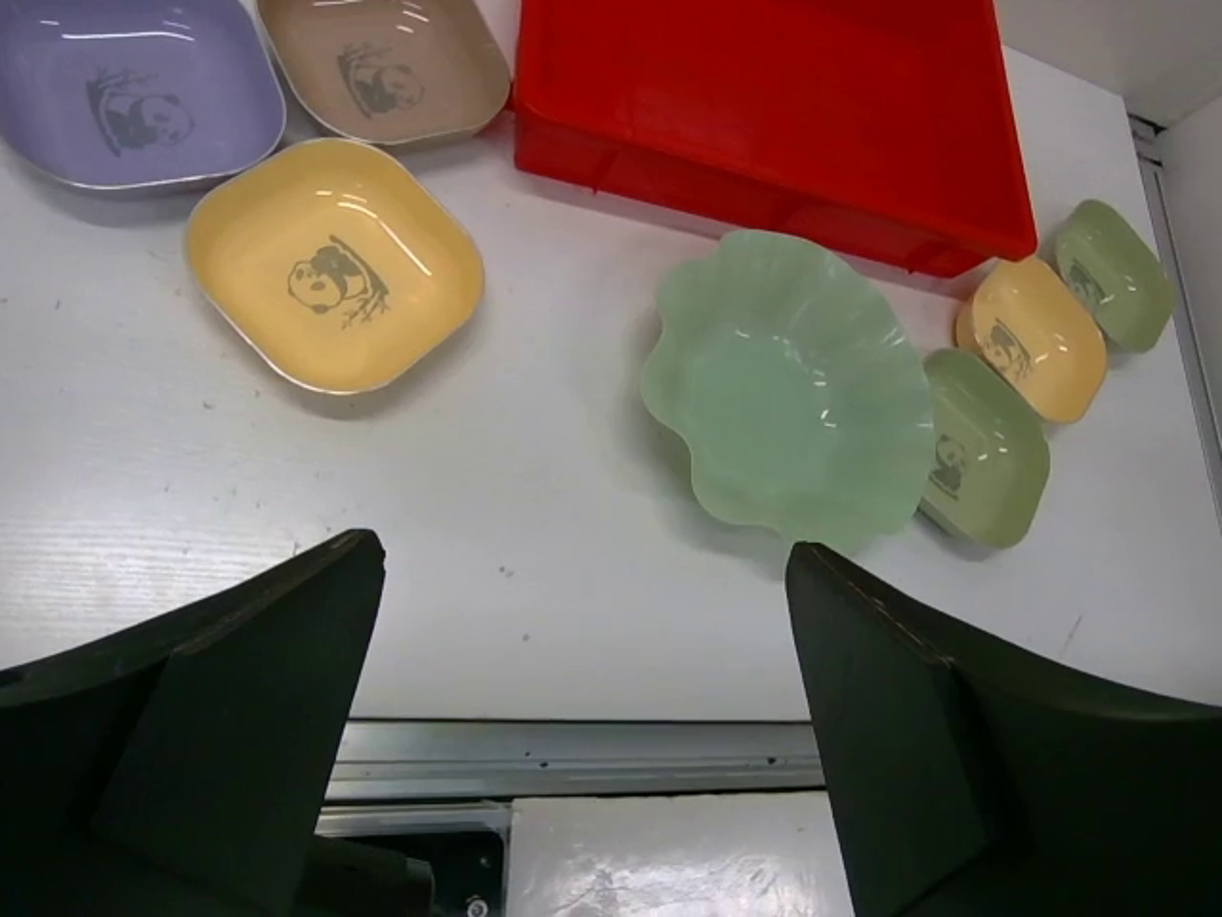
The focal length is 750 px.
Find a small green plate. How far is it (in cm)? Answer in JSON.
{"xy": [990, 467], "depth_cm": 61.8}
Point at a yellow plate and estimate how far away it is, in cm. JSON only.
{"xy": [325, 253], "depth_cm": 44.9}
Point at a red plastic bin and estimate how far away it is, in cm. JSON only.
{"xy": [846, 125], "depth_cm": 66.2}
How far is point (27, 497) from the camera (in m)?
0.364
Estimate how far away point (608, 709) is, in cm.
44.7
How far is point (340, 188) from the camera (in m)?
0.453
